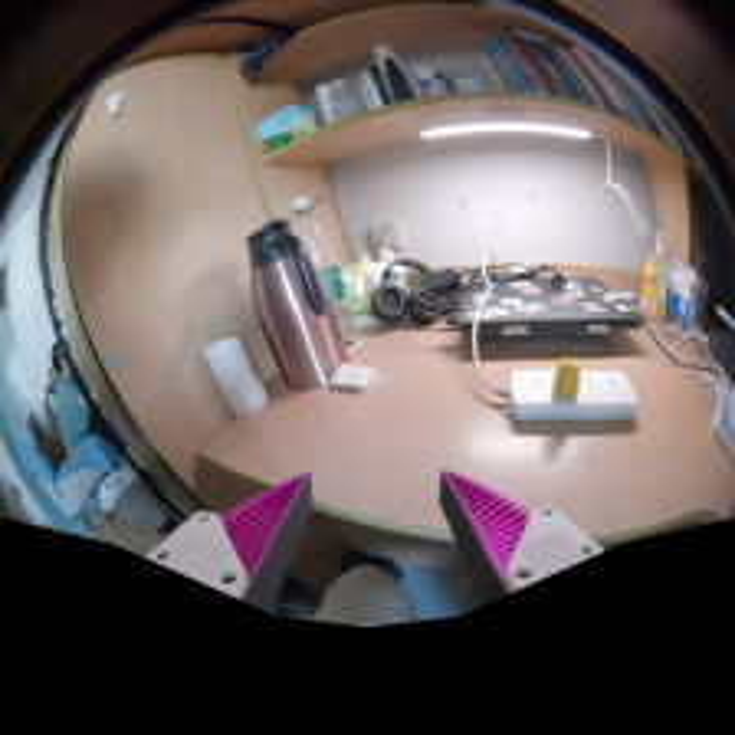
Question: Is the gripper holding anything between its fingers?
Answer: No, there is nothing held between the gripper's fingers.

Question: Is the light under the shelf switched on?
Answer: Yes, the light strip under the shelf is glowing.

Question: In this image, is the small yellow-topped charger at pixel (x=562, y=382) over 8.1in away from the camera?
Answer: yep

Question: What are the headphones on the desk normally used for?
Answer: They are used for listening to music or other audio.

